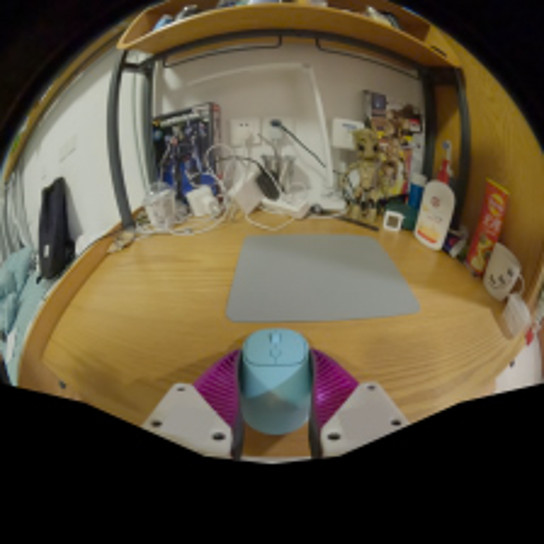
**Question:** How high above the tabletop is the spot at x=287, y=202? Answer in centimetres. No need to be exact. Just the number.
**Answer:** 3

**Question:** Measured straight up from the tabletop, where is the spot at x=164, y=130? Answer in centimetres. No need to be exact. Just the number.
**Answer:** 25

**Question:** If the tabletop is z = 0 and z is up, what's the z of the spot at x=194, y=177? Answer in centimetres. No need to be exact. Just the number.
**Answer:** 9

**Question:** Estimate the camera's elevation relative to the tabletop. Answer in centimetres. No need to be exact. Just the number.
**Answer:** 19

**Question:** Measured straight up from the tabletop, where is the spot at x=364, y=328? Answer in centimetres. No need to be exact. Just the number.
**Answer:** 0

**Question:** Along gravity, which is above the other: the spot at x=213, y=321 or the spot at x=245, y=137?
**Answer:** spot at x=245, y=137

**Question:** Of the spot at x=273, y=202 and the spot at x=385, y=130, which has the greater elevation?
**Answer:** spot at x=385, y=130

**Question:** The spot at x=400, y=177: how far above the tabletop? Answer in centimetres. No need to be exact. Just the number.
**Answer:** 10

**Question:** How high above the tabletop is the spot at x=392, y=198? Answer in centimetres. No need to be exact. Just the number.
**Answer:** 3

